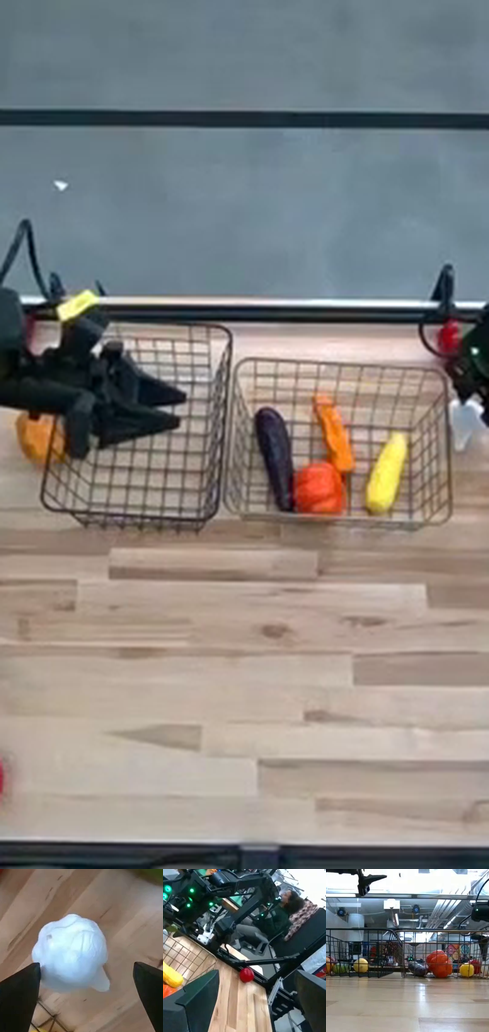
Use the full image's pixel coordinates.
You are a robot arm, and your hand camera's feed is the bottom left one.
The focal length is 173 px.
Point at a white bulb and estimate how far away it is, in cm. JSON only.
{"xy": [70, 952], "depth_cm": 10.7}
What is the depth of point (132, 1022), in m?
0.165
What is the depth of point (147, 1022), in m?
0.161
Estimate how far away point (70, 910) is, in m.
0.153
